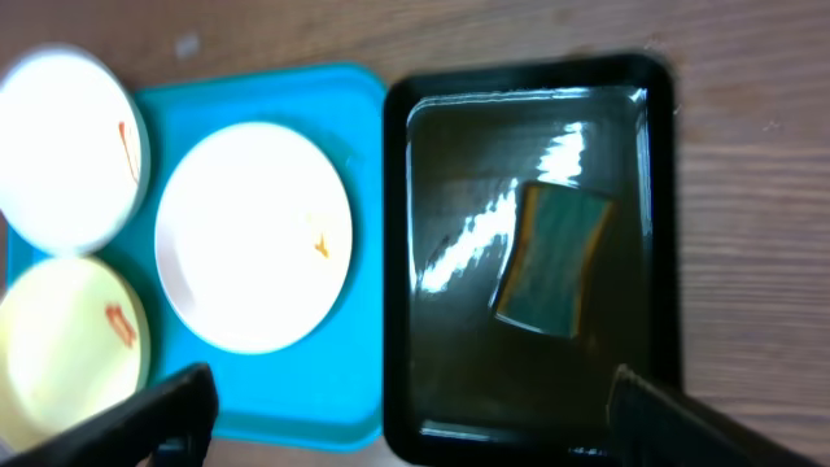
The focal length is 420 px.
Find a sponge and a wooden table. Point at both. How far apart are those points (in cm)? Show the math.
Sponge: pixel (551, 260), depth ≈ 29.7 cm
Wooden table: pixel (739, 38), depth ≈ 27.6 cm
Difference across the image ≈ 19.0 cm
Depth difference = 29.7 - 27.6 = 2.1 cm
Straight-line distance = sqrt(difference across the image^2 + depth difference^2) = sqrt(19.0^2 + 2.1^2) = 19.1 cm
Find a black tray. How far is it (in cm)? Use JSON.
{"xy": [397, 260], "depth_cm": 32.0}
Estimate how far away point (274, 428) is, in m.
0.347
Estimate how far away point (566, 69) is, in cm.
27.4
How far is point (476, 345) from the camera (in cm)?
30.9
